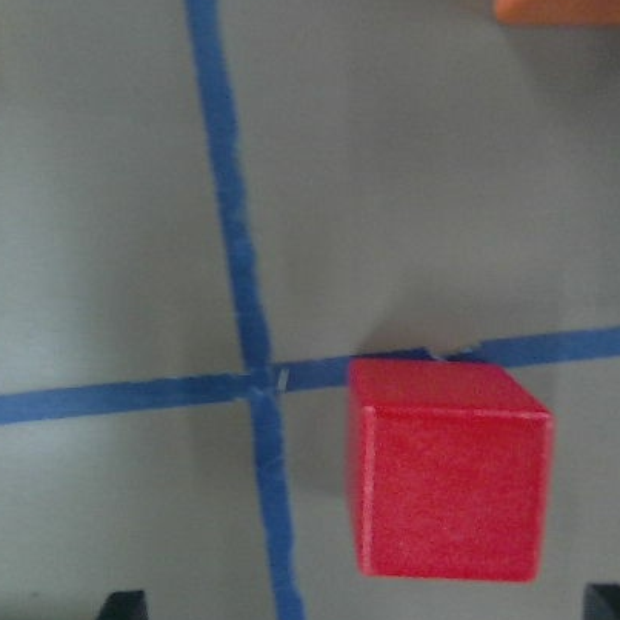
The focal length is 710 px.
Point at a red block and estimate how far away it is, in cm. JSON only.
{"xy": [448, 437], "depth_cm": 19.7}
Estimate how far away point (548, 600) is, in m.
0.27
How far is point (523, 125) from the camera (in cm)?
23.0
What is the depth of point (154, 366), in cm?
24.9
